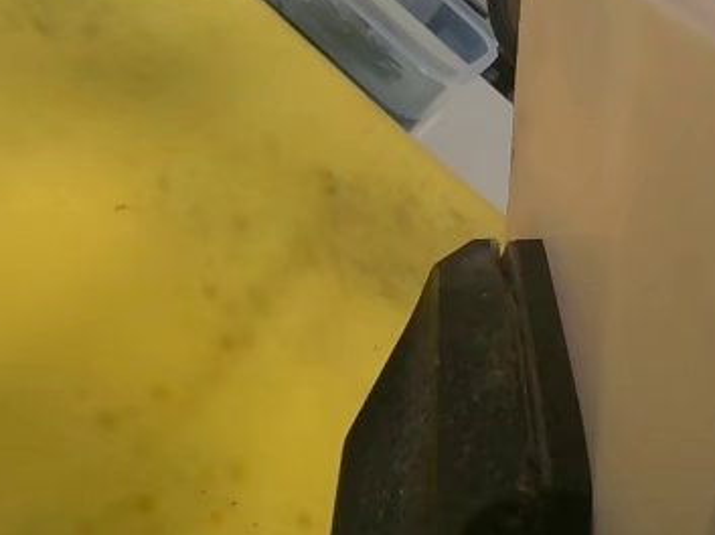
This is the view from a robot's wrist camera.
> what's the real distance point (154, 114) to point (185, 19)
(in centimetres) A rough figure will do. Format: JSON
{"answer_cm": 8}
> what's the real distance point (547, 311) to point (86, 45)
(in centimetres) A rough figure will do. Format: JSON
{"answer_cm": 29}
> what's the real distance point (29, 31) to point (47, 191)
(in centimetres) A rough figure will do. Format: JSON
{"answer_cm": 8}
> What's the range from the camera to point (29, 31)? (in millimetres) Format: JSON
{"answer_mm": 302}
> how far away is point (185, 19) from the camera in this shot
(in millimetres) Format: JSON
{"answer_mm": 376}
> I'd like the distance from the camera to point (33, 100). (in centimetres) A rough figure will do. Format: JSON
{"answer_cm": 28}
